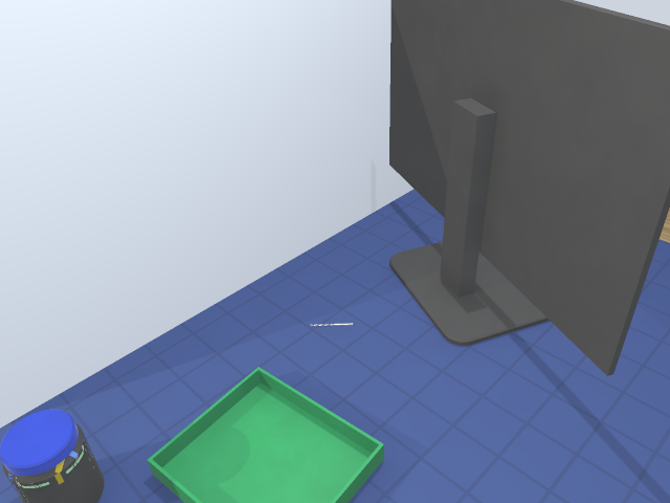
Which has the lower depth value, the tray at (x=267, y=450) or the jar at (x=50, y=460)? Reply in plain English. The jar is nearer.
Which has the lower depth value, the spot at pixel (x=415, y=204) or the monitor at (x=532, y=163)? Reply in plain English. The monitor at (x=532, y=163) is nearer.
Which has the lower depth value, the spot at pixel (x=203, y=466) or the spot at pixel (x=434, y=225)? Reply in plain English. The spot at pixel (x=203, y=466) is nearer.
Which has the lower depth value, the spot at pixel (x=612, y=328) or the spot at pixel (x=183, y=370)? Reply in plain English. The spot at pixel (x=612, y=328) is nearer.
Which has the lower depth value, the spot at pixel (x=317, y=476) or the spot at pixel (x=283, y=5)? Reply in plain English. The spot at pixel (x=317, y=476) is nearer.
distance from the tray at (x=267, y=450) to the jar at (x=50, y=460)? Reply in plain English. Best guess: 214 millimeters.
